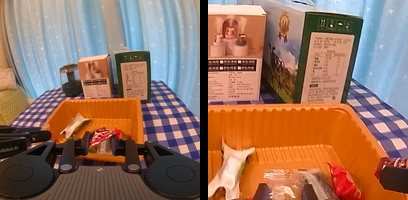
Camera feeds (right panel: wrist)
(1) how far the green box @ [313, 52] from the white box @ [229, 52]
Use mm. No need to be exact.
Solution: 161
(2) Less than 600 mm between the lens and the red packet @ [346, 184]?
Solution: Yes
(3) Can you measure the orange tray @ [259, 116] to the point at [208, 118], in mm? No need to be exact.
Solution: 75
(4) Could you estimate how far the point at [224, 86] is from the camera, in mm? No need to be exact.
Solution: 492
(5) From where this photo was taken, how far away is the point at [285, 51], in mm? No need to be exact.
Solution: 478
